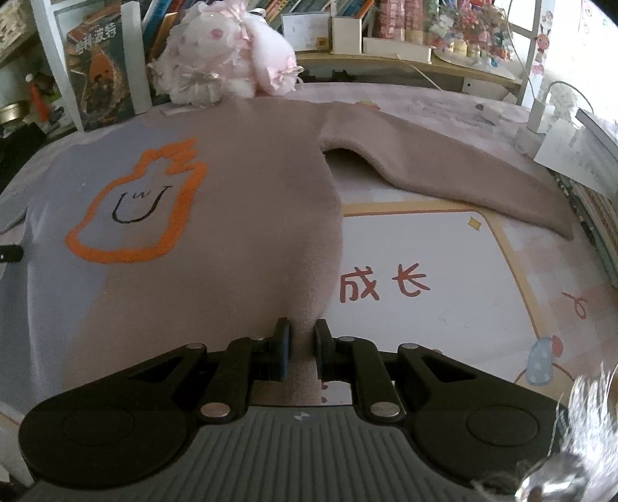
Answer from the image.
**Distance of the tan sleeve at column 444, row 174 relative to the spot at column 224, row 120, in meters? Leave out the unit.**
0.269

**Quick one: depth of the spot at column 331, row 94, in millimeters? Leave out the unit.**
388

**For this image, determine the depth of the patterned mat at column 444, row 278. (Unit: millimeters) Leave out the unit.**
188

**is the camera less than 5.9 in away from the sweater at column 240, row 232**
No

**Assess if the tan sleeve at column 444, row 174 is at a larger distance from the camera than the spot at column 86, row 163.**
No

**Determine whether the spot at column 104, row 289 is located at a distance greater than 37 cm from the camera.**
No

